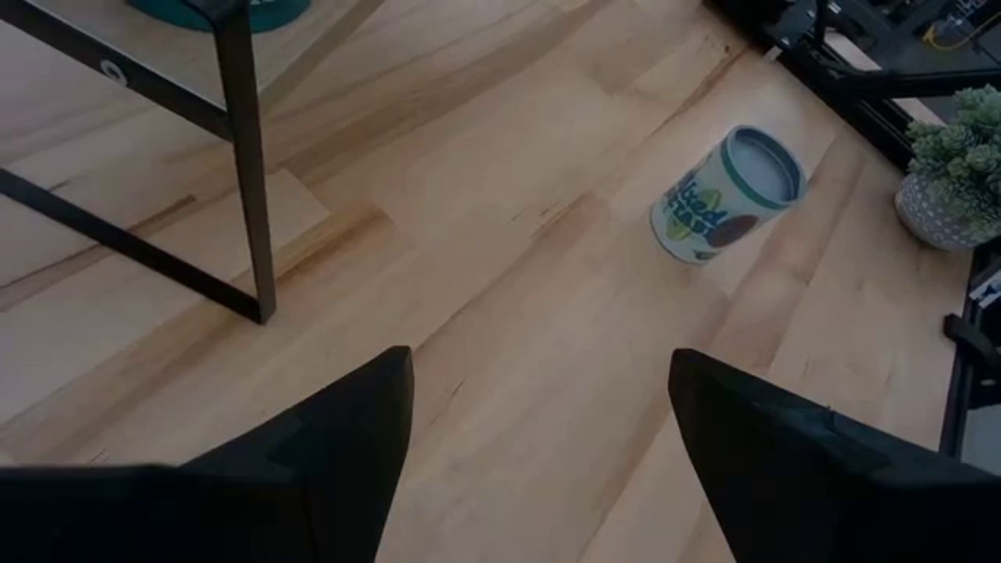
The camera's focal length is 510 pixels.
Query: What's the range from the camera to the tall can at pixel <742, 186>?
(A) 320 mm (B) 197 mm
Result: A
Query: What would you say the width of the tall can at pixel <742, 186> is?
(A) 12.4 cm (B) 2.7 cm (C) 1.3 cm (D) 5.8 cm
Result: D
